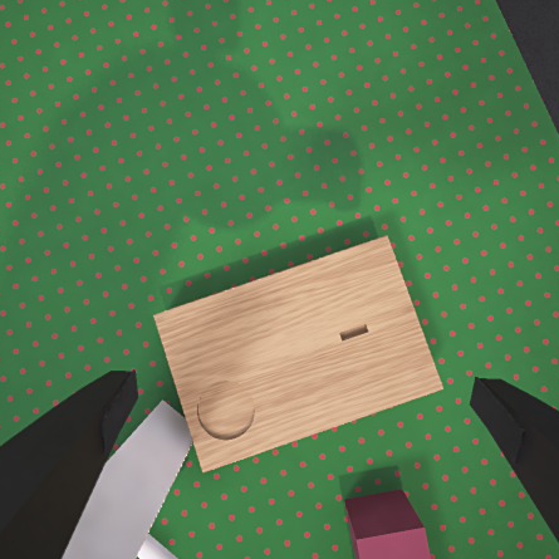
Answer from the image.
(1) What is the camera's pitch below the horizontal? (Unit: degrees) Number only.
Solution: 89
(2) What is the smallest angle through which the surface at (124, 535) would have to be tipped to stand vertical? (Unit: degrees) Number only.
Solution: 0
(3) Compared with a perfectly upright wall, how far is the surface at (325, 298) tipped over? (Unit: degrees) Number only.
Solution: 90
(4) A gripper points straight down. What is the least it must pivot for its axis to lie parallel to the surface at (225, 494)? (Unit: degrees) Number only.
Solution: 90
